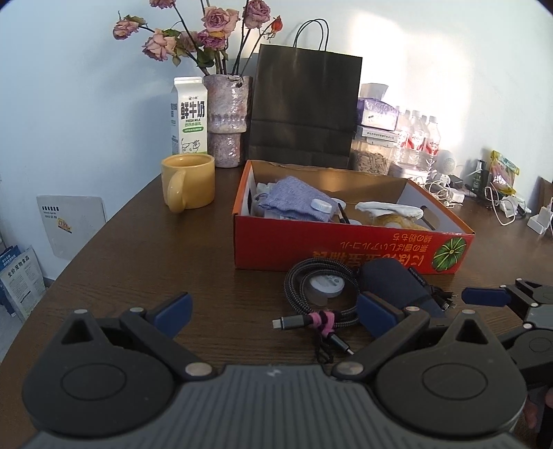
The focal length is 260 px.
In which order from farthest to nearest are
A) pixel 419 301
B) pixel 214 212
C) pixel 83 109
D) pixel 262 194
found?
pixel 83 109 > pixel 214 212 > pixel 262 194 > pixel 419 301

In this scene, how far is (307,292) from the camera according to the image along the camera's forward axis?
266 mm

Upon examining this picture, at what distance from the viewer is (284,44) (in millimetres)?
561

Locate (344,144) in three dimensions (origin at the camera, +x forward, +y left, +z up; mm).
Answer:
(599, -172, 215)

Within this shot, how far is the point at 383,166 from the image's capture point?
2.043 feet

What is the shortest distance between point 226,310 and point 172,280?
7.5 centimetres

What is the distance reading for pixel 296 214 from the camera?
318 mm

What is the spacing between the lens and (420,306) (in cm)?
20.5

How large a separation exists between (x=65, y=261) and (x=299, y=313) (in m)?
1.253

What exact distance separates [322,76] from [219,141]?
0.299m

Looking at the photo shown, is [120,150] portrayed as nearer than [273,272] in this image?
No

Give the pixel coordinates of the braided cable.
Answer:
(311, 301)

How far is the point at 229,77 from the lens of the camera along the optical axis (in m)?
0.510

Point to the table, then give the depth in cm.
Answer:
(114, 263), 28.1 cm

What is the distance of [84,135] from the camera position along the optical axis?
67.3cm

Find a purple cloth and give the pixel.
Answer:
(297, 202)

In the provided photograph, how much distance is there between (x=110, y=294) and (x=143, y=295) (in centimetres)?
4.3

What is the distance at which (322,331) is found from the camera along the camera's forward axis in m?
0.215

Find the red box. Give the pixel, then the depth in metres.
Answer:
(353, 249), 0.282 metres

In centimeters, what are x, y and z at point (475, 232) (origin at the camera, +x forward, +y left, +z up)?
(45.3, -45.2, -0.4)
